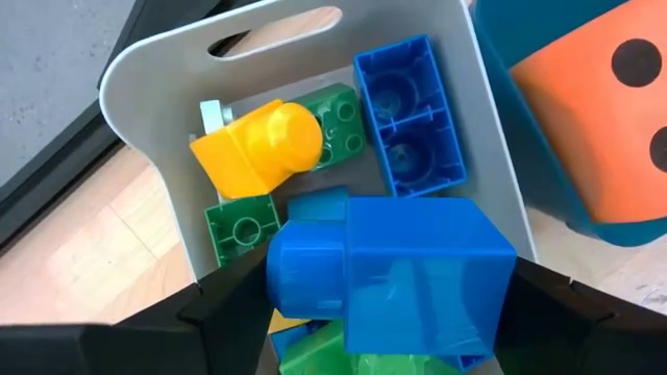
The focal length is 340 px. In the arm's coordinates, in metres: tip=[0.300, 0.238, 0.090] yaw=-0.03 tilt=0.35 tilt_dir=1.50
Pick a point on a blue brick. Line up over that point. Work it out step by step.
Blue brick: pixel (401, 273)
Where the gripper would land: (367, 249)
Offset right in the picture ≈ 0.005 m
Offset up in the picture ≈ 0.000 m
Picture right, in the arm's axes = (cos(yaw), sin(yaw)) = (cos(-0.03), sin(-0.03)) = (1.000, -0.030)
Picture up, in the arm's axes = (-sin(yaw), cos(yaw)) = (0.030, 1.000)
Move = offset right * picture right + offset up * picture up = 0.005 * (1.000, -0.030) + 0.000 * (0.030, 1.000) = (0.005, 0.000) m
Target = tip + move = (0.300, 0.238) + (0.005, 0.000) = (0.305, 0.238) m
Length of the move = sqrt(0.005^2 + 0.000^2) = 0.005 m
Lined up before moving (within 0.02 m)? 0.005 < 0.02, so yes
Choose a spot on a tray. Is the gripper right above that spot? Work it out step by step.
Tray: pixel (136, 83)
Where the gripper would land: (367, 249)
Offset right in the picture ≈ -0.086 m
Offset up in the picture ≈ 0.060 m
Picture right, in the arm's axes = (cos(yaw), sin(yaw)) = (cos(-0.03), sin(-0.03)) = (1.000, -0.030)
Picture up, in the arm's axes = (-sin(yaw), cos(yaw)) = (0.030, 1.000)
Move = offset right * picture right + offset up * picture up = -0.086 * (1.000, -0.030) + 0.060 * (0.030, 1.000) = (-0.084, 0.063) m
Target = tip + move = (0.300, 0.238) + (-0.084, 0.063) = (0.216, 0.301) m
Length of the move = sqrt((-0.084)^2 + 0.063^2) = 0.105 m
Lined up (within 0.02 m)? 0.105 >= 0.02, so no
